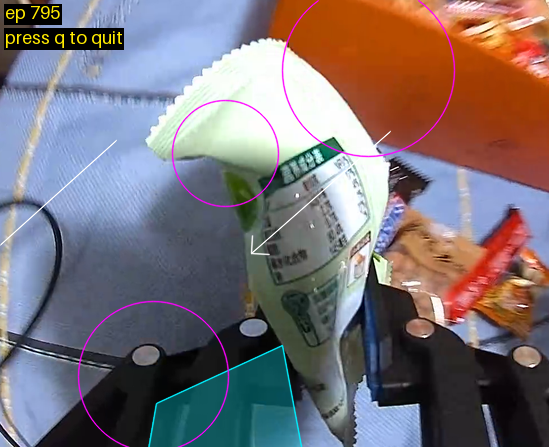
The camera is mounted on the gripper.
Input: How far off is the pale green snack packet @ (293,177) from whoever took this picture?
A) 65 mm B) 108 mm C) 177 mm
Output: A
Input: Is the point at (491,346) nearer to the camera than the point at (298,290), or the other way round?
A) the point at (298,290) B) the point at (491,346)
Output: A
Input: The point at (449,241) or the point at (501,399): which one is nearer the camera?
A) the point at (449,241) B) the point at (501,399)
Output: B
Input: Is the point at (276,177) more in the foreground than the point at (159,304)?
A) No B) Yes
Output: B
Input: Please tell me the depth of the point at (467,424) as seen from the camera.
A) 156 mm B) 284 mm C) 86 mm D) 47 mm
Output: D
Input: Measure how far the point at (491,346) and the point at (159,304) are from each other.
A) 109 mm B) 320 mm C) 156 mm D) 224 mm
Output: D
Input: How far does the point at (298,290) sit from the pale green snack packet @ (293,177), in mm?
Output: 23 mm
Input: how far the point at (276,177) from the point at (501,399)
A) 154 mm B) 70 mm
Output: B
